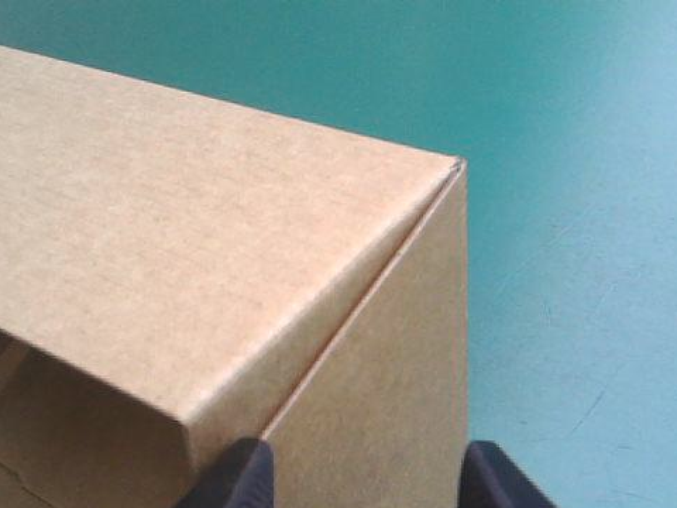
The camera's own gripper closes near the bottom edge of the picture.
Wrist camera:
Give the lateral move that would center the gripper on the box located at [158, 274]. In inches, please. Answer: Left 1.6 in
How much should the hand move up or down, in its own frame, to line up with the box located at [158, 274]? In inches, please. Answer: Up 1.2 in
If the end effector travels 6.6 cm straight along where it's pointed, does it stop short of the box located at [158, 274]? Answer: No
